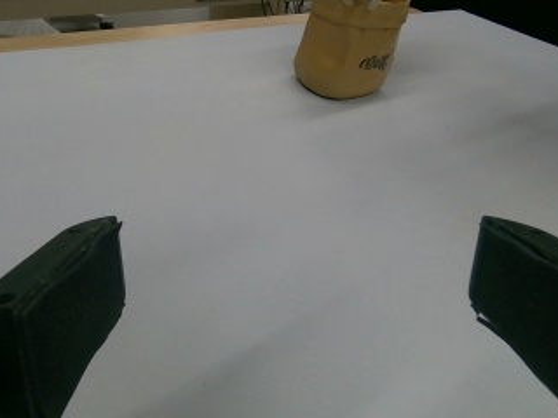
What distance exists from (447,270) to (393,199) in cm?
5.5

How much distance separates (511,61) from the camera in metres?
0.473

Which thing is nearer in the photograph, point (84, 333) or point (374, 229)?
point (84, 333)

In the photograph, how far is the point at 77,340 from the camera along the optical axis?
0.067 m

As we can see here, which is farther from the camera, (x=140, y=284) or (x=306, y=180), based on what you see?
(x=306, y=180)

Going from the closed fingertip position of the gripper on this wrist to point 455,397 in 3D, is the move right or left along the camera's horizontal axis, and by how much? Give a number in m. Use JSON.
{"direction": "right", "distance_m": 0.064}

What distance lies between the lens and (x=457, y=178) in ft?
0.865

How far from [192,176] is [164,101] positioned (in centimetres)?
9.4

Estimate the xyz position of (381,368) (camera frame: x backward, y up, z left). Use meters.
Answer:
(-0.152, -0.063, -0.040)

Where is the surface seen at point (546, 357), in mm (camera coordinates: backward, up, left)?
(-77, -29, -52)

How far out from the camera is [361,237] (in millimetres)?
206

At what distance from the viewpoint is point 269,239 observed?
0.194m

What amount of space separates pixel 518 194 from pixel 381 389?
0.184 m

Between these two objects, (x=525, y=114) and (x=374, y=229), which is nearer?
(x=374, y=229)

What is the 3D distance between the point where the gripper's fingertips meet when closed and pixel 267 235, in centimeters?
8.4

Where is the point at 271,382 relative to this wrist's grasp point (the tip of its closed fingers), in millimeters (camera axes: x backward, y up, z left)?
(-27, -58, 6)

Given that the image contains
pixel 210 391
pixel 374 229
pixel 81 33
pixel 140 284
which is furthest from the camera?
pixel 81 33

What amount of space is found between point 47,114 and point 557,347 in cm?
29.0

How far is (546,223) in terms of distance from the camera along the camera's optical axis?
0.792 feet

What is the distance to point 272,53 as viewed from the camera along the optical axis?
387 millimetres

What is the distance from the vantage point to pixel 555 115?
36.8 centimetres

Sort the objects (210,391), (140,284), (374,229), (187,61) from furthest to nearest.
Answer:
1. (187,61)
2. (374,229)
3. (140,284)
4. (210,391)

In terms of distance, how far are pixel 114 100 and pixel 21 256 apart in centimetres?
15.4

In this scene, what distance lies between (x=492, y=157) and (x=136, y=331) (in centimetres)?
27.5

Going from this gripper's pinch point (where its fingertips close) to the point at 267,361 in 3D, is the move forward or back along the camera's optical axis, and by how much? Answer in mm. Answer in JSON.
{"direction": "forward", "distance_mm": 33}

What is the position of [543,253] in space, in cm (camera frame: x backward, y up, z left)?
(-7.7, -0.9, -5.2)

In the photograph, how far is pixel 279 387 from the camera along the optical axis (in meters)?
0.139
